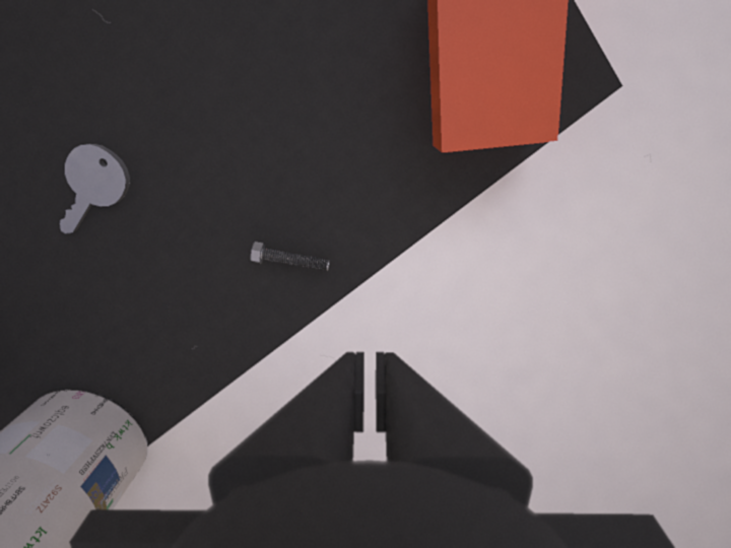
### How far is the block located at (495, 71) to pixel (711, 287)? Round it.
I'd say 0.16 m.

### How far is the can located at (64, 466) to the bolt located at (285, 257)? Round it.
I'd say 0.15 m.

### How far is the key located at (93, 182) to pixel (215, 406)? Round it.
I'd say 0.14 m.

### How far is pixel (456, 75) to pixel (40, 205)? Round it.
I'd say 0.21 m.

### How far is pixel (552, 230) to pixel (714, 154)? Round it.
I'd say 0.07 m.

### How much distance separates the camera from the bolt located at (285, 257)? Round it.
About 0.20 m.

